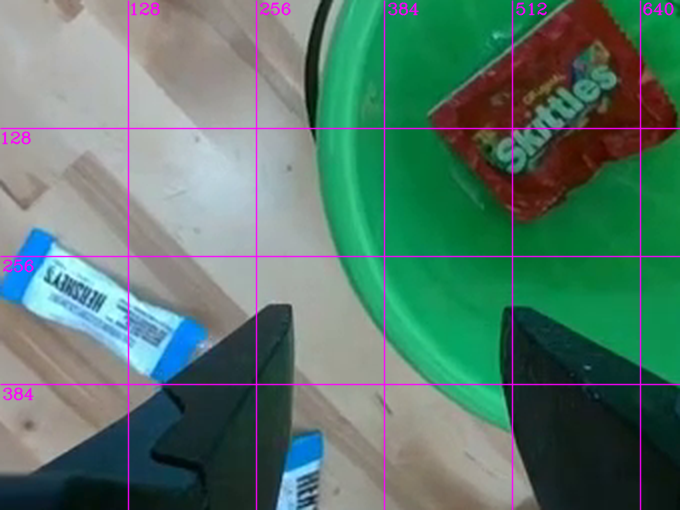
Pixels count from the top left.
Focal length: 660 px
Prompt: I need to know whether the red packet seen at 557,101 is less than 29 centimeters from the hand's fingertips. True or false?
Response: true

